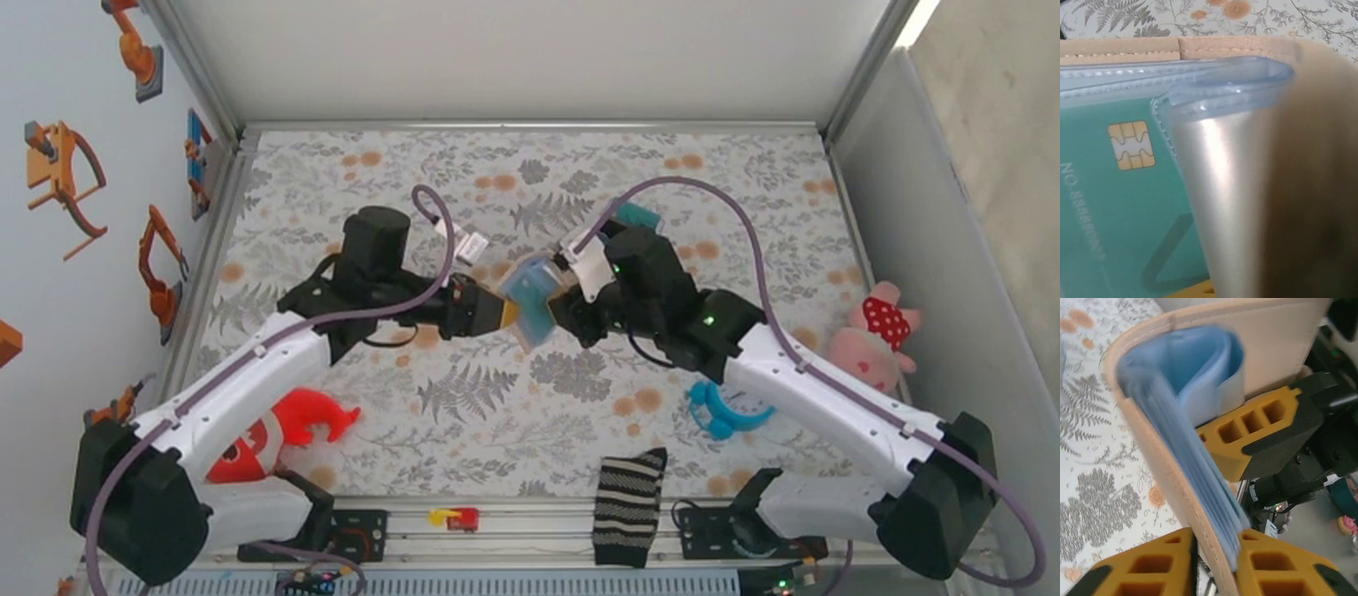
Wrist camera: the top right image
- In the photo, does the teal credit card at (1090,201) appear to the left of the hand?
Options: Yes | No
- Yes
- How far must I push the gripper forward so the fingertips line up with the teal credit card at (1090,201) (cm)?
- 0.6 centimeters
